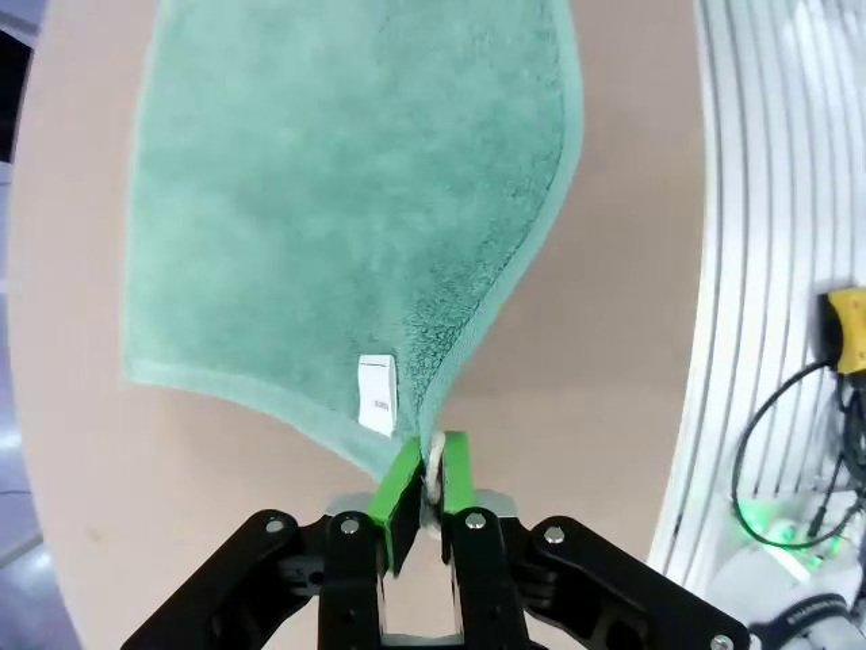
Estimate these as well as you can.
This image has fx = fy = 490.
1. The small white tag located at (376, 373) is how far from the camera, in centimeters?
30
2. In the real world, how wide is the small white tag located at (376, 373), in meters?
0.02
